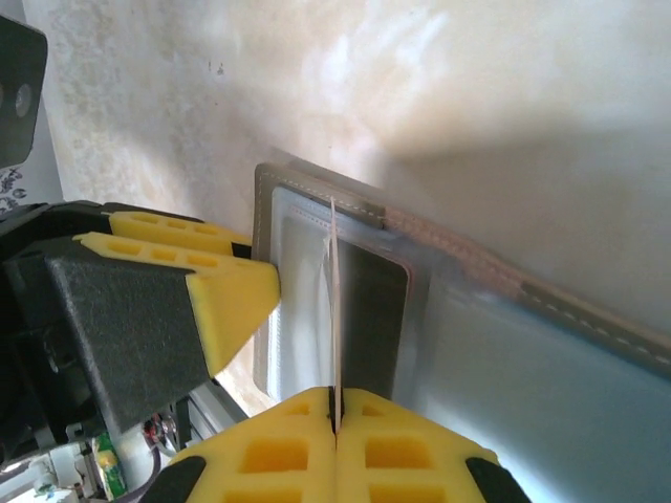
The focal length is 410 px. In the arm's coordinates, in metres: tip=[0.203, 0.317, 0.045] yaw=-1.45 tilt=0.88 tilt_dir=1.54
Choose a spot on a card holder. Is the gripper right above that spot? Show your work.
Card holder: pixel (469, 341)
Where the gripper would land: (428, 358)
Gap right in the picture ~ 0.011 m
Gap up in the picture ~ 0.010 m
Picture right, in the arm's axes = (cos(yaw), sin(yaw)) = (cos(-1.45), sin(-1.45)) = (0.121, -0.993)
Picture up, in the arm's axes = (-sin(yaw), cos(yaw)) = (0.993, 0.121)
Move = gap right * picture right + gap up * picture up = 0.011 * (0.121, -0.993) + 0.010 * (0.993, 0.121) = (0.011, -0.010) m
New position = tip + move = (0.203, 0.317) + (0.011, -0.010) = (0.214, 0.307) m
Length of the move = sqrt(0.011**2 + (-0.010)**2) = 0.015 m
Lined up (within 0.02 m)? 0.015 < 0.02, so yes
